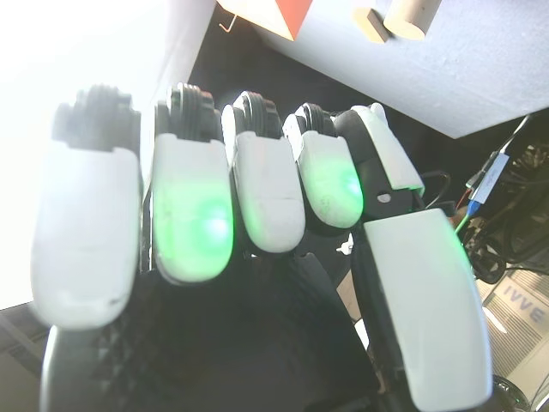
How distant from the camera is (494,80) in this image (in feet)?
1.149

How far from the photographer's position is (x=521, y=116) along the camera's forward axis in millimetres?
399

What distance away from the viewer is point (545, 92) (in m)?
0.316

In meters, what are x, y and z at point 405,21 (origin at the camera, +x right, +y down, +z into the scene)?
(0.106, -0.164, 0.214)

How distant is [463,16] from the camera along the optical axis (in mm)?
270

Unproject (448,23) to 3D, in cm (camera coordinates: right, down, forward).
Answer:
(19.5, -22.4, 29.3)

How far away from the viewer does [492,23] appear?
25.7cm

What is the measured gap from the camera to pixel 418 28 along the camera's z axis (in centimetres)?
21.7

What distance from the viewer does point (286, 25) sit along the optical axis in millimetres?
281

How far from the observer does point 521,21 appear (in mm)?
236

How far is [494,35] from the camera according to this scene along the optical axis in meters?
0.272
